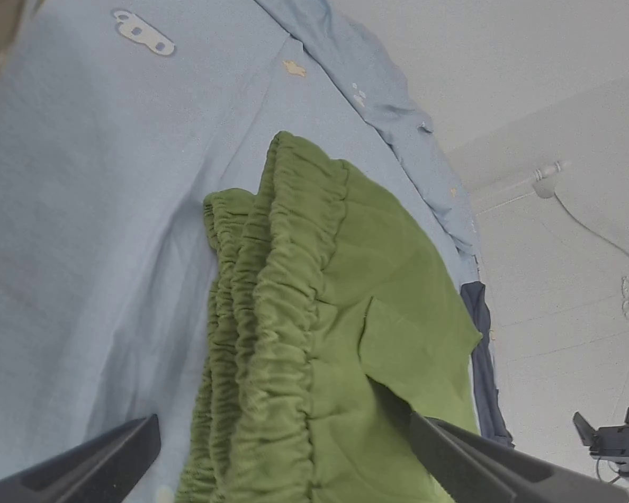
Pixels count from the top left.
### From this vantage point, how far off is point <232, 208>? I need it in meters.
0.113 m

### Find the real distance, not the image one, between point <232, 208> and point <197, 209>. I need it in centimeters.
2.1 cm

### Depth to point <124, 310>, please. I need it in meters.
0.078 m

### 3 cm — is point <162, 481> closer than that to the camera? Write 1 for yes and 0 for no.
0

